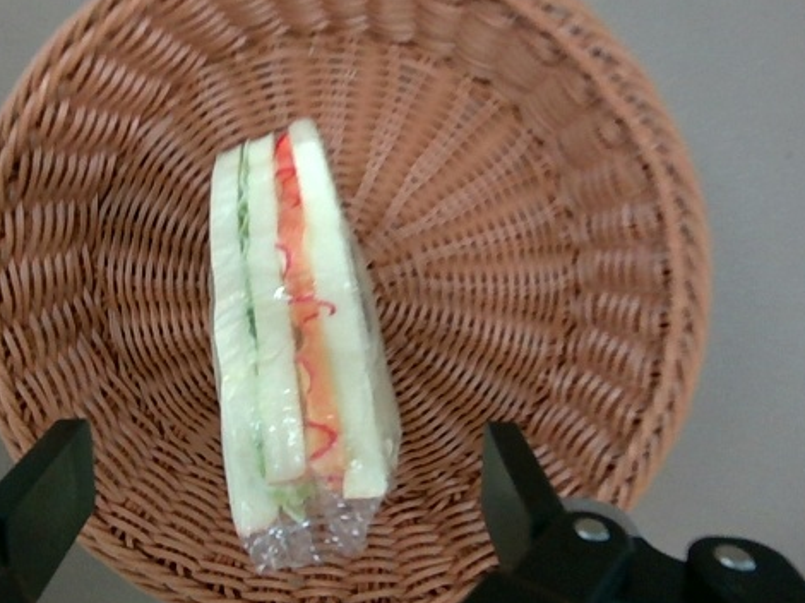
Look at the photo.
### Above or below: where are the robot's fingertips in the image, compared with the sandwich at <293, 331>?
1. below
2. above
1

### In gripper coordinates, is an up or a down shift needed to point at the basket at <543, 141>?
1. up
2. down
1

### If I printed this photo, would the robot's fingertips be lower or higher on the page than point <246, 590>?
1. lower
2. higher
2

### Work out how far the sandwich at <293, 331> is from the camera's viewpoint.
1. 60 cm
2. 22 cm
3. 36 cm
2

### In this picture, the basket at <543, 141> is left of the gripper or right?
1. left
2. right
2

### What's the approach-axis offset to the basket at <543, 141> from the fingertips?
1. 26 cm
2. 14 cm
2

